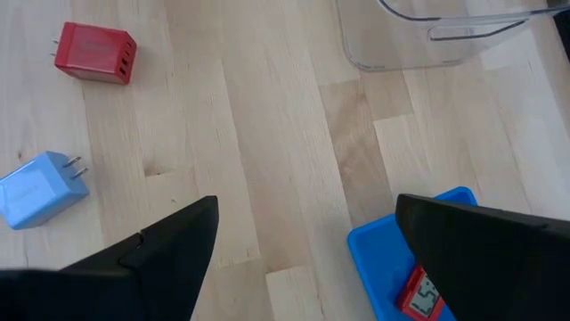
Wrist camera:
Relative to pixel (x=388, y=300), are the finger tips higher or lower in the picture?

higher

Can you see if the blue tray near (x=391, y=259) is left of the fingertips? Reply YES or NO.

NO

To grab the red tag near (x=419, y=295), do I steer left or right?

right

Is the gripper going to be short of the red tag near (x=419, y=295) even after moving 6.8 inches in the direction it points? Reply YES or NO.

NO

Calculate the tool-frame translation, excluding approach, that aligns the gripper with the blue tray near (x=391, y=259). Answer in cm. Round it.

right 9, down 13

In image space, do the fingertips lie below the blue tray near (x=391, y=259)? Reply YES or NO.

NO

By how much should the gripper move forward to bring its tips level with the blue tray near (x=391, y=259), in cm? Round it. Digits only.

13

